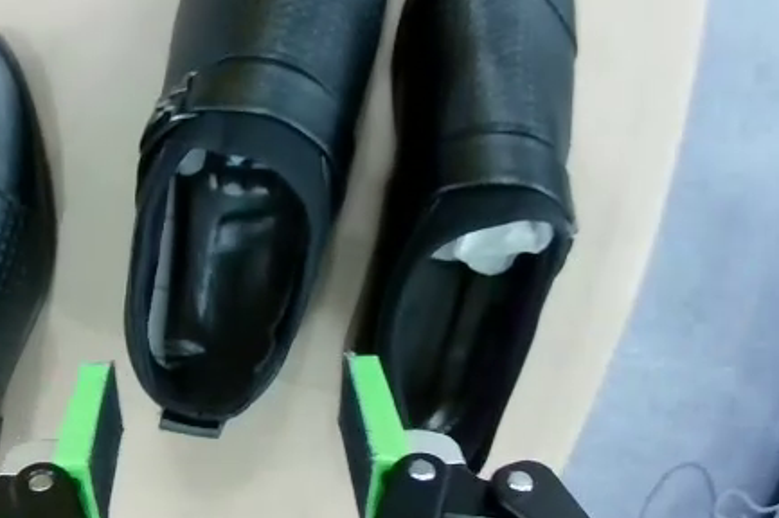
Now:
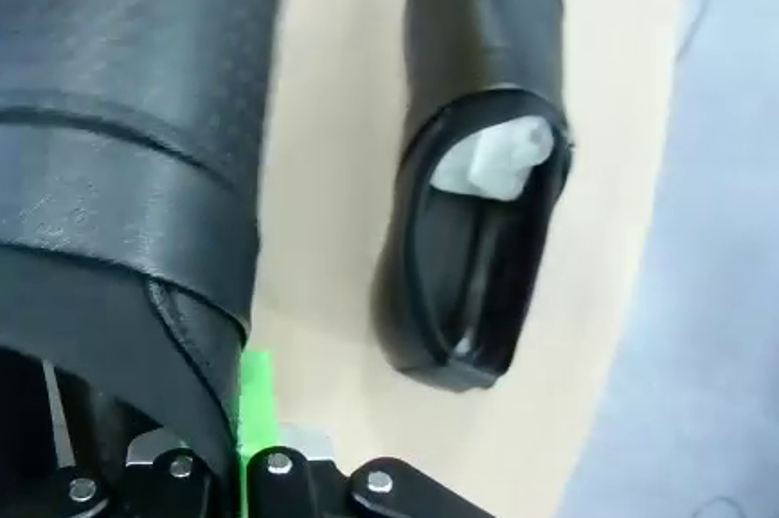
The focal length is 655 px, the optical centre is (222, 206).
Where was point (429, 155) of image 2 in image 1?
[412, 246]
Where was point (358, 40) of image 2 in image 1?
hidden
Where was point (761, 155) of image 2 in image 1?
[751, 127]
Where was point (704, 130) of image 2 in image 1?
[695, 98]
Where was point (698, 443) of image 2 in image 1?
[671, 409]
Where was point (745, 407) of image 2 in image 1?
[719, 376]
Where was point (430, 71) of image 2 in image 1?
[421, 137]
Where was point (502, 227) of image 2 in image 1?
[486, 299]
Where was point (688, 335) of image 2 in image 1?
[666, 302]
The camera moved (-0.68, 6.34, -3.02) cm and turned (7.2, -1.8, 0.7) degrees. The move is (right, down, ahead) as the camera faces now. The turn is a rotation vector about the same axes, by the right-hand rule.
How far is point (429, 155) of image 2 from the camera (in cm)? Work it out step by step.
Match in image 1: (412, 246)
Lens distortion: small
Without the rotation = (412, 246) rotated by (-7.2, 1.8, -0.7) degrees = (439, 328)
Disparity in y = 328 - 155 = 173 px
Pixels from centre = 328 - 206 = 122 px
Depth = (focal length * move down - pixels from centre * move ahead) / disparity = (655 * 6.34 - 122 * (-3.02)) / 173 = (4152.7 - (-368.44)) / 173 = 4521.14 / 173 = 26.1 cm
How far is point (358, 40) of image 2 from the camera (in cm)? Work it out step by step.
Match in image 1: hidden, so can't triangulate
Depth: about 33.8 cm
